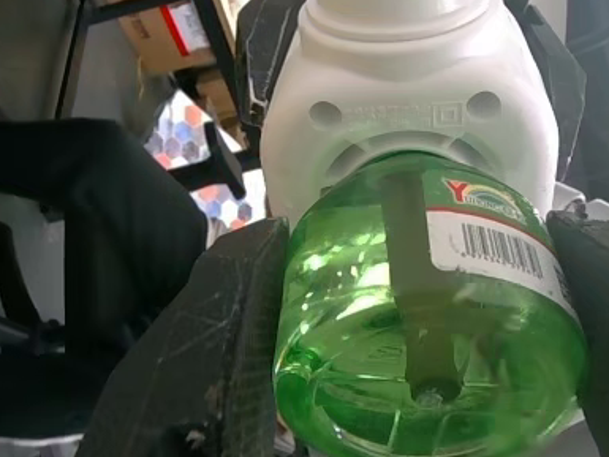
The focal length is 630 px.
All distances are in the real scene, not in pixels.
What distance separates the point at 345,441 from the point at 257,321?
0.090ft

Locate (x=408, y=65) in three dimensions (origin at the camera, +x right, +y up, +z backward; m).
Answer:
(0.015, 0.024, -0.090)

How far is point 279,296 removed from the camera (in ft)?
0.26

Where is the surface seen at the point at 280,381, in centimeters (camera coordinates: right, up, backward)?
(-0.3, -1.9, -7.8)

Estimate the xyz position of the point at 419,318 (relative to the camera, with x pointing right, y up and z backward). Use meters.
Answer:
(0.014, -0.011, -0.075)

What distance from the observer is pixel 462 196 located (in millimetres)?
84

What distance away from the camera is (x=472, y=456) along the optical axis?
91mm

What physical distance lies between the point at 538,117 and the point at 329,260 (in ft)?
0.14

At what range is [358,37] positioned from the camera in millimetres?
90

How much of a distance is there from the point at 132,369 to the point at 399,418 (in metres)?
0.04

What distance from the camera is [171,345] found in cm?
6.9

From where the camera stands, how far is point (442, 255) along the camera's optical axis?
0.08 m

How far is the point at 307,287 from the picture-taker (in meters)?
0.08

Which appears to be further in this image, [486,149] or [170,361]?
[486,149]

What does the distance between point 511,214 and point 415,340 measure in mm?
23

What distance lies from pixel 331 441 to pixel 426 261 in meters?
0.03

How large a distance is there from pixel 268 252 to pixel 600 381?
0.143 feet

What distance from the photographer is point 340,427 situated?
86mm

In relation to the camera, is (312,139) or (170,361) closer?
(170,361)

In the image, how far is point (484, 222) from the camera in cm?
8.1
